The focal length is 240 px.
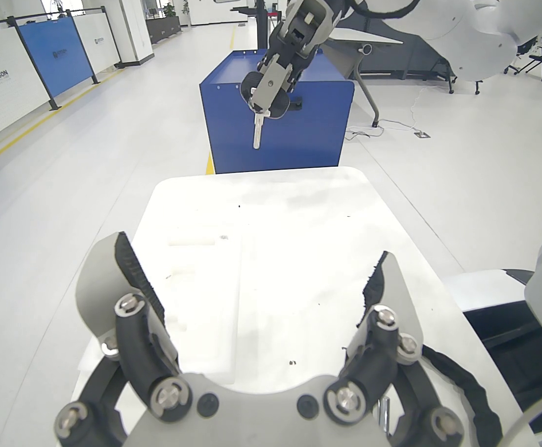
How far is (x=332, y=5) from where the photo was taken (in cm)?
24.9

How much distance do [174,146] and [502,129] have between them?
3.546 metres

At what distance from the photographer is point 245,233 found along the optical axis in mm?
515

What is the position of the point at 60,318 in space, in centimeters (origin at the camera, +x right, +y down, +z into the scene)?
(-101.6, 45.4, 100.3)

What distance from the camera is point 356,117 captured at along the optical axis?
2783 millimetres

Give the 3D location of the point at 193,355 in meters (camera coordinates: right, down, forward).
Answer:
(-0.101, 0.173, 0.288)

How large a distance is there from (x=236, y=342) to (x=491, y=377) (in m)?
0.356

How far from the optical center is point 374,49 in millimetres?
3604

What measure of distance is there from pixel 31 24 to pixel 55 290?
4.091 metres

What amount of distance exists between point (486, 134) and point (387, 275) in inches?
134.37

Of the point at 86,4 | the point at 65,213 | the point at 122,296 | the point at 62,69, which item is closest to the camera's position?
the point at 122,296

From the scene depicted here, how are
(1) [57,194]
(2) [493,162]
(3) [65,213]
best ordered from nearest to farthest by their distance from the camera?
(3) [65,213] < (1) [57,194] < (2) [493,162]

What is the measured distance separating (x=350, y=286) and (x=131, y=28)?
21.626 ft

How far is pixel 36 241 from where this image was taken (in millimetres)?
1369

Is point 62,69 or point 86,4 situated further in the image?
point 86,4

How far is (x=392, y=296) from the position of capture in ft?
0.303

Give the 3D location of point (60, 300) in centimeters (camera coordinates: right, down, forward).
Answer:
(-107.5, 38.8, 107.2)

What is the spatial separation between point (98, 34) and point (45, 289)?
17.926ft

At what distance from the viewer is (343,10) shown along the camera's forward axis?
26.8 centimetres

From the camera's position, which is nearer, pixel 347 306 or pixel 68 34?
pixel 347 306

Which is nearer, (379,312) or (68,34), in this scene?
(379,312)

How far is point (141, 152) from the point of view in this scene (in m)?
2.200

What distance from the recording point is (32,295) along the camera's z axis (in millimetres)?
1085
